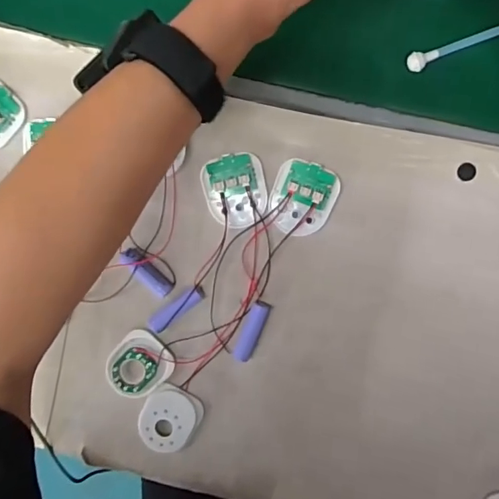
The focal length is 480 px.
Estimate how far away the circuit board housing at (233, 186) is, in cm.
37.8
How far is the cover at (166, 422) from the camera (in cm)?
40.3
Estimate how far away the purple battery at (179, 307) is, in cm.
39.0
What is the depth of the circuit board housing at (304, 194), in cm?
37.1
